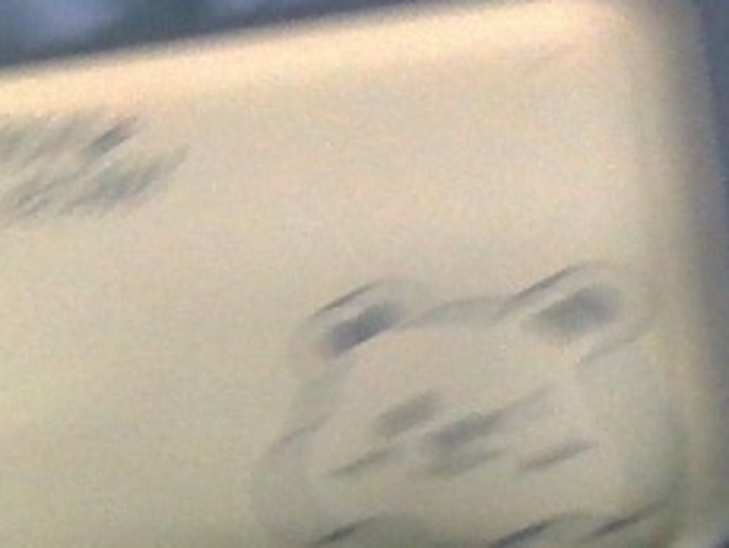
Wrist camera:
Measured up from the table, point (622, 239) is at 0 millimeters.
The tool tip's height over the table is 223 millimeters.
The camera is 307 millimeters above the table.
